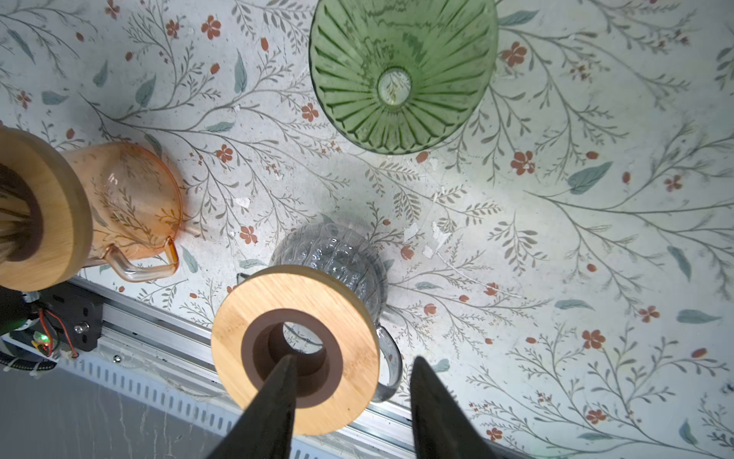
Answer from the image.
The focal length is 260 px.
- Determine the left-right offset of the brown coffee filter at (286, 293) from the fingertips.
(A) right 35 millimetres
(B) left 35 millimetres
- (B) left 35 millimetres
- How far forward must the end effector still travel before its fingertips draw level with the brown coffee filter at (286, 293)?
(A) 46 millimetres
(B) 27 millimetres
- (A) 46 millimetres
